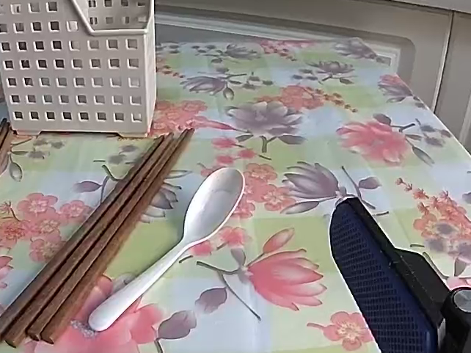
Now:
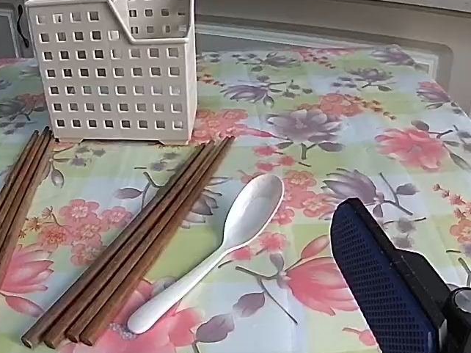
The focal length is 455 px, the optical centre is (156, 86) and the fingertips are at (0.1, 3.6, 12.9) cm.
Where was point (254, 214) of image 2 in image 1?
[214, 208]
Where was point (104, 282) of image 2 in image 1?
[64, 279]
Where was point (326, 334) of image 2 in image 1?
[290, 330]
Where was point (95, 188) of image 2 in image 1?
[53, 182]
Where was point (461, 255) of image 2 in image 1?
[425, 249]
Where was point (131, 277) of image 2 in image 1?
[91, 273]
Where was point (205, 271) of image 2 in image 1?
[165, 266]
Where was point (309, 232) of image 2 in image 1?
[270, 226]
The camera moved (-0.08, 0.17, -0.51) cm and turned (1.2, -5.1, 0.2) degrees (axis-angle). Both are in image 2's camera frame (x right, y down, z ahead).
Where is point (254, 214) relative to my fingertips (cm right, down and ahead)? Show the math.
Match in image 1: (214, 208)
Lens distortion: small
With the camera's turn undone = (214, 208) rotated by (-1.2, 5.1, -0.2) degrees = (257, 220)
Disparity in y = 220 - 214 = 6 px, too small to triangulate
Estimated depth ≈ 32.1 cm
Right of the camera ≈ 7.2 cm
Down from the camera ≈ 9.5 cm
From the fingertips = (right, down, depth) - fingertips = (7.2, 9.5, 32.1) - (0.1, 3.6, 12.9) = (7.1, 5.9, 19.2) cm
Between the fingers? no
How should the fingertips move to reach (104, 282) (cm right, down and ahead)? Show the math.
Match in image 1: (64, 279)
Lens distortion: too large to triangulate
Estimated depth ≈ 27.3 cm
Right of the camera ≈ -3.4 cm
Down from the camera ≈ 12.7 cm
From the fingertips = (right, down, depth) - fingertips = (-3.4, 12.7, 27.3) - (0.1, 3.6, 12.9) = (-3.5, 9.1, 14.4) cm
Between the fingers? no
